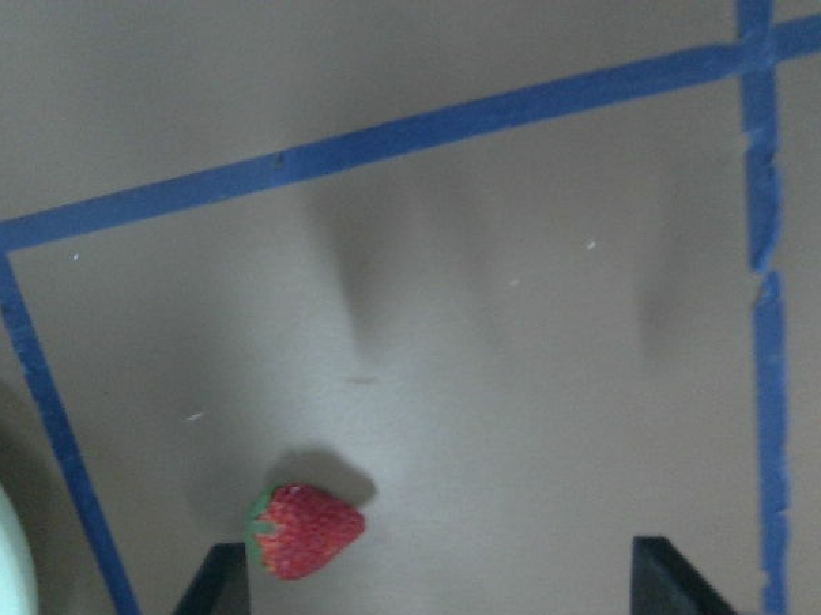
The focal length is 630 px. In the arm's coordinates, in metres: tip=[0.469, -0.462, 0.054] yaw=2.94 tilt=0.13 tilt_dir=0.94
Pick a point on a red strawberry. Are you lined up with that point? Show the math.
Red strawberry: pixel (301, 524)
Going straight down, the gripper lands at: (433, 467)
Error right in the image ≈ -0.042 m
Error up in the image ≈ -0.012 m
Image right, in the arm's axes = (cos(yaw), sin(yaw)) = (cos(2.94), sin(2.94)) = (-0.980, 0.200)
Image up, in the arm's axes = (-sin(yaw), cos(yaw)) = (-0.200, -0.980)
Move = error right × image right + error up × image up = -0.042 × (-0.980, 0.200) + (-0.012) × (-0.200, -0.980) = (0.044, 0.003) m
New position = tip + move = (0.469, -0.462) + (0.044, 0.003) = (0.513, -0.459) m
Distance to move = √(0.044² + 0.003²) = 0.044 m
Lined up (within 0.02 m)? 0.044 ≥ 0.02, so no
